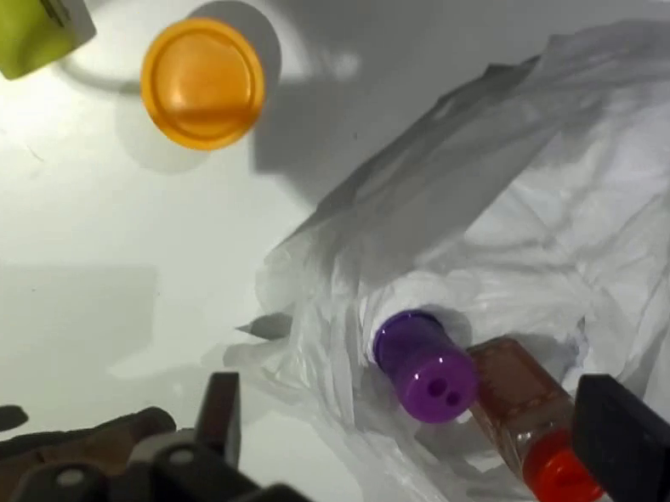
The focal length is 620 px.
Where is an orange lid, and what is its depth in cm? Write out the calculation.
Position in the image: (204, 86)
Endpoints: (157, 38), (249, 130)
Apparent size = √((249 - 157)² + (130 - 38)²) = 130 px
True size ≈ 5.0 cm
Distance from the camera = focal length · true size / apparent size = 620 · 5.0 / 130 = 23.8 cm
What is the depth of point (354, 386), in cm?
31.9
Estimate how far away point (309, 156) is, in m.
0.329
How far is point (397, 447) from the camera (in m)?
0.332
